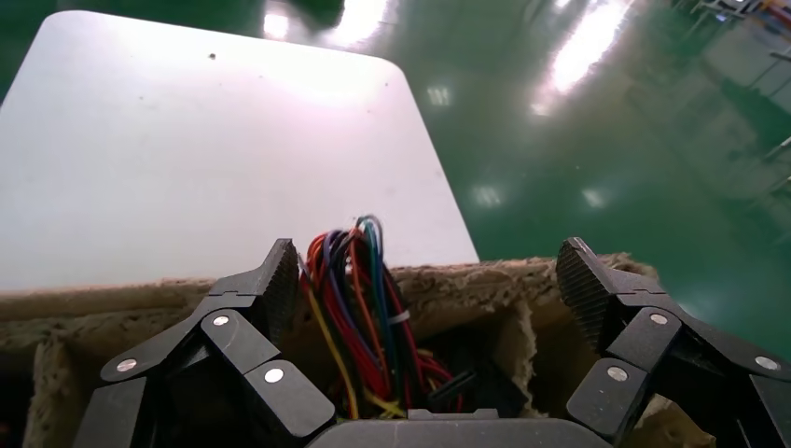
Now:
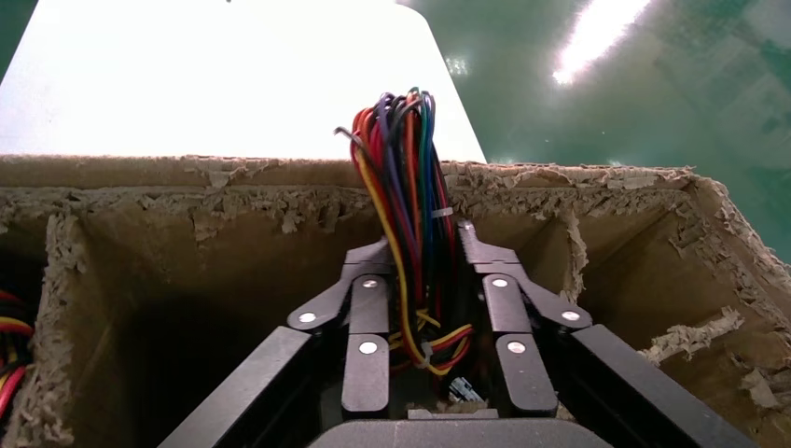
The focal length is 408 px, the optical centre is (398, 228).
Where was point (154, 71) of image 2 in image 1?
[138, 126]
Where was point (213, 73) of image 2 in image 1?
[195, 127]
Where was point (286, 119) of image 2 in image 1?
[266, 171]
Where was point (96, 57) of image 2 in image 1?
[81, 114]
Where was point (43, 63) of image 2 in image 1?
[29, 121]
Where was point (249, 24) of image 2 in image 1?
[231, 78]
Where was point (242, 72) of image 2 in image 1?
[224, 125]
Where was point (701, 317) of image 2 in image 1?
hidden
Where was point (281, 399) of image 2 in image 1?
on the gripper
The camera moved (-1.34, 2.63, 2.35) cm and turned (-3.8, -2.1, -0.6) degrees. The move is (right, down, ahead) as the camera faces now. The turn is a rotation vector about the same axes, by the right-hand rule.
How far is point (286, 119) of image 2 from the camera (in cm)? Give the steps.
Match in image 1: (266, 171)
Lens distortion: small
Corrected for the turn = (266, 171) rotated by (3.8, 2.1, 0.6) degrees = (282, 143)
Disparity in y = 143 − 119 = 24 px
Pixels from centre = 143 − 228 = -85 px
Depth = (focal length × move down − pixels from centre × move ahead) / disparity = (408 × 2.63 − (-85) × 2.35) / 24 = (1073.04 − (-199.75)) / 24 = 1272.79 / 24 = 53.0 cm
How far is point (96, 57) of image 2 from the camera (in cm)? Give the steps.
Match in image 1: (81, 114)
Lens distortion: small
Corrected for the turn = (81, 114) rotated by (3.8, 2.1, 0.6) degrees = (99, 85)
Disparity in y = 85 − 57 = 28 px
Pixels from centre = 85 − 228 = -143 px
Depth = (focal length × move down − pixels from centre × move ahead) / disparity = (408 × 2.63 − (-143) × 2.35) / 28 = (1073.04 − (-336.05)) / 28 = 1409.09 / 28 = 50.3 cm
